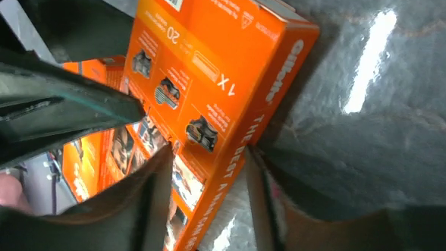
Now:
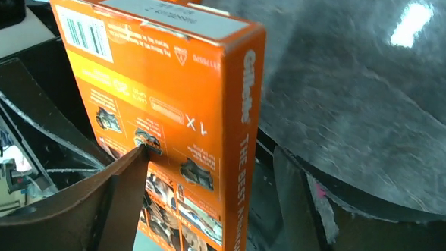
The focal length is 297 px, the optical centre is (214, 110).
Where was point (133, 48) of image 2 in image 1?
moved
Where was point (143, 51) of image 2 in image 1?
moved
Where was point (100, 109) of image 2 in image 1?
moved
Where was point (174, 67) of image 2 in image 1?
moved
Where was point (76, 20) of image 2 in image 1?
moved
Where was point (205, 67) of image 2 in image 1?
moved
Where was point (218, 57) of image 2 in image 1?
moved
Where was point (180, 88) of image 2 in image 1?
moved
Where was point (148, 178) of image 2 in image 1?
moved
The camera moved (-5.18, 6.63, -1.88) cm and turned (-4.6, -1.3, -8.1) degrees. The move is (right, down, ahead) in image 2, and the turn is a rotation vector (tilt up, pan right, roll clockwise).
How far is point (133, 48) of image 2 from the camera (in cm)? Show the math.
In image 1: it moved, so can't triangulate
Depth ≈ 11.2 cm
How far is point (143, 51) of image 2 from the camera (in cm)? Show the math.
In image 1: it moved, so can't triangulate
Depth ≈ 10.8 cm
